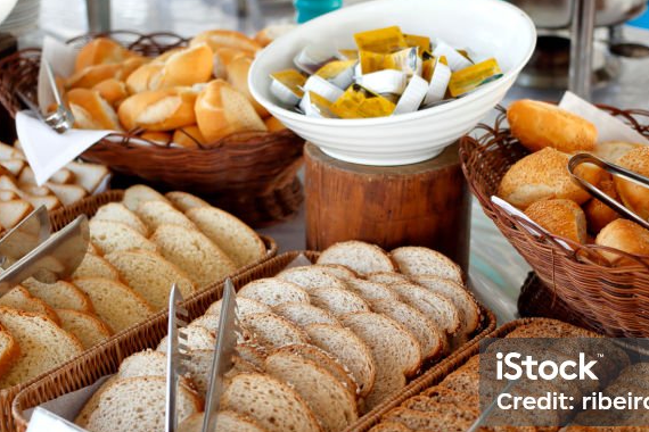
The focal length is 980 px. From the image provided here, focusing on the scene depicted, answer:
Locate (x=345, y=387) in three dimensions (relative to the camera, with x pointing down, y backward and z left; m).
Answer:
(0.17, -0.95, -0.02)

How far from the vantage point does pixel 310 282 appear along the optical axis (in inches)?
44.9

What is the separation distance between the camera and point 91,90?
1574 millimetres

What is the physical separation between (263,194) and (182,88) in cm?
20

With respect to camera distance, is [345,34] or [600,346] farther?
[345,34]

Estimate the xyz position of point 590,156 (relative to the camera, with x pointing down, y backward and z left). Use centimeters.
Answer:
(-7, -107, -29)

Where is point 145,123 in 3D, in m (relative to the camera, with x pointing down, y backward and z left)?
(-0.13, -1.45, 0.26)

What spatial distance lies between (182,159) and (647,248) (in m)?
0.67

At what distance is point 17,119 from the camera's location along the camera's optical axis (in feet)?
4.80

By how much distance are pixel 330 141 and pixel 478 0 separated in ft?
1.13

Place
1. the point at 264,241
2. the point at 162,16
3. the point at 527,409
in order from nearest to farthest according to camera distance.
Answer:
the point at 527,409 → the point at 264,241 → the point at 162,16

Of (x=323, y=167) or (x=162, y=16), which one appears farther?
(x=162, y=16)

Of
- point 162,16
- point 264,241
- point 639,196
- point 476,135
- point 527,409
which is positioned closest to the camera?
point 527,409

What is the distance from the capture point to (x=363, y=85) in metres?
1.20

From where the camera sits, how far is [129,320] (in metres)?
1.15

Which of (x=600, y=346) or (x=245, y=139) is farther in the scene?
(x=245, y=139)

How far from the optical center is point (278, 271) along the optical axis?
1230mm

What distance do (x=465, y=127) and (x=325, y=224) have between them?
0.23 meters

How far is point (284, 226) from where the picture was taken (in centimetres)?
155

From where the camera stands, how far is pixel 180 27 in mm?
3108

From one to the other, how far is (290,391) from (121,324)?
30 cm

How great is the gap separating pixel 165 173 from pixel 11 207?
217 mm

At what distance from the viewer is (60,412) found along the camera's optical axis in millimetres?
955
